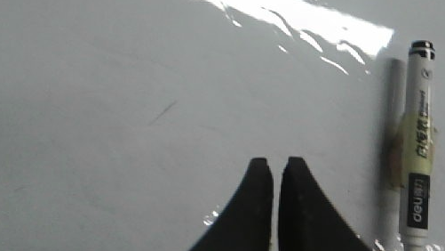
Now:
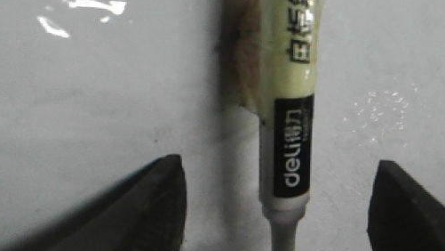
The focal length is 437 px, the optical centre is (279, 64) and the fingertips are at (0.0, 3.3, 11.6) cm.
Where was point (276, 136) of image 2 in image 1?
[409, 192]
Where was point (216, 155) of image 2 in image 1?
[376, 213]
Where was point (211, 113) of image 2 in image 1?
[375, 188]
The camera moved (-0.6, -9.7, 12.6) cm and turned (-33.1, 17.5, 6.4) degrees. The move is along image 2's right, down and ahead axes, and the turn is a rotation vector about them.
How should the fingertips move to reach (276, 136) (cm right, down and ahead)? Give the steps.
Match in image 1: (409, 192)
Lens distortion: small
Without the rotation = (409, 192) rotated by (33.1, -17.5, -6.4) degrees = (268, -77)
Shift in y = -77 − 136 = -213 px
Pixels from centre = -77 − 64 = -141 px
Depth = (focal length × move down − pixels from centre × move ahead) ÷ shift = (437 × (-9.7) − (-141) × 12.6) ÷ (-213) = (-4238.9 − (-1776.6)) ÷ (-213) = -2462.3 ÷ (-213) = 11.6 cm
Right of the camera = (x − centre x) × depth ÷ focal length = (276 − 279) × 11.6 ÷ 437 = -0.1 cm
Down from the camera = (y − centre y) × depth ÷ focal length = (136 − 64) × 11.6 ÷ 437 = 1.9 cm
From the fingertips = (right, down, depth) − fingertips = (-0.1, 1.9, 11.6) − (0.0, 3.3, 11.6) = (-0.1, -1.4, 0.0) cm
Between the fingers? maybe
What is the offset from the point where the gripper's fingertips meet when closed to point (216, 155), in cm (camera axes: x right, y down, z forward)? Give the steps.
Match in image 1: (376, 213)
Lens distortion: small
Without the rotation = (376, 213) rotated by (33.1, -17.5, -6.4) degrees = (238, -53)
Shift in y = -53 − 155 = -208 px
Pixels from centre = -53 − 64 = -117 px
Depth = (focal length × move down − pixels from centre × move ahead) ÷ shift = (437 × (-9.7) − (-117) × 12.6) ÷ (-208) = (-4238.9 − (-1474.2)) ÷ (-208) = -2764.7 ÷ (-208) = 13.3 cm
Right of the camera = (x − centre x) × depth ÷ focal length = (216 − 279) × 13.3 ÷ 437 = -1.9 cm
Down from the camera = (y − centre y) × depth ÷ focal length = (155 − 64) × 13.3 ÷ 437 = 2.8 cm
From the fingertips = (right, down, depth) − fingertips = (-1.9, 2.8, 13.3) − (0.0, 3.3, 11.6) = (-1.9, -0.5, 1.7) cm
Between the fingers? no
